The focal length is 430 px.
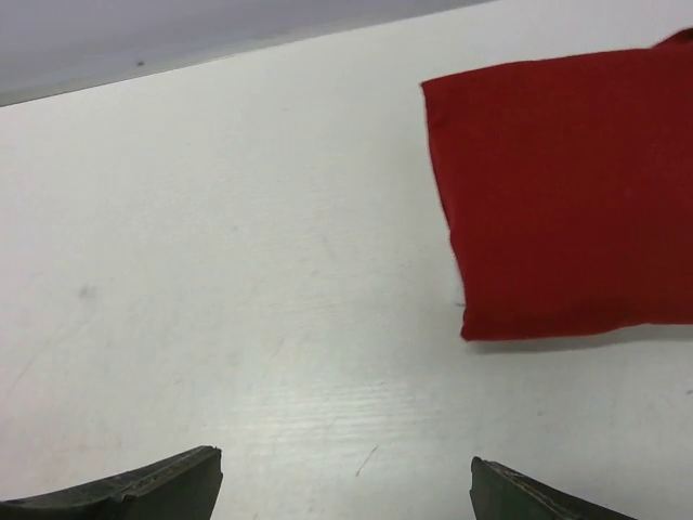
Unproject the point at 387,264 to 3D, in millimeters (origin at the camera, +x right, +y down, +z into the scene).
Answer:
(30, 4, 302)

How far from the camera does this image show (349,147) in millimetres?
343

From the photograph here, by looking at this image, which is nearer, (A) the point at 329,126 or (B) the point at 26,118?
(A) the point at 329,126

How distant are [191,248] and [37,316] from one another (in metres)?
0.137

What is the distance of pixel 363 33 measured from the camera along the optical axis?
0.387 meters

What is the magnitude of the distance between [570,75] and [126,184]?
36.7 cm

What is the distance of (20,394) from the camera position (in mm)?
316

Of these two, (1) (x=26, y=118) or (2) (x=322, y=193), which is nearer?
(2) (x=322, y=193)

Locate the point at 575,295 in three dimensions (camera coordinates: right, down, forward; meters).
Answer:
(0.131, 0.021, 0.239)

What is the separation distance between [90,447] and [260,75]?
0.331 m

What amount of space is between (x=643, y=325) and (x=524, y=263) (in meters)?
0.090

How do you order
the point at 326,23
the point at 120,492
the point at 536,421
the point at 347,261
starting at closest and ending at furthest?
1. the point at 120,492
2. the point at 536,421
3. the point at 347,261
4. the point at 326,23

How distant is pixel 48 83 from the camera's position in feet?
1.530

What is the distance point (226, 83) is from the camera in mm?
395

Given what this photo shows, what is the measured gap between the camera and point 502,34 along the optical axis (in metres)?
0.358

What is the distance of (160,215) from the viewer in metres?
0.353

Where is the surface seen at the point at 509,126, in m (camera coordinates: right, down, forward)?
(0.114, -0.091, 0.292)

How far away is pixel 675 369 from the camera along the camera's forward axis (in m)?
0.247

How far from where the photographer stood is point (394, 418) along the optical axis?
0.869ft

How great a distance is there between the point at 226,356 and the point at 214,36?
33.3 cm

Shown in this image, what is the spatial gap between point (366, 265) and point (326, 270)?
0.029 m

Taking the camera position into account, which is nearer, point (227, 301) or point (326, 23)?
point (227, 301)

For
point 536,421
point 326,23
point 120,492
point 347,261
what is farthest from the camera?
point 326,23
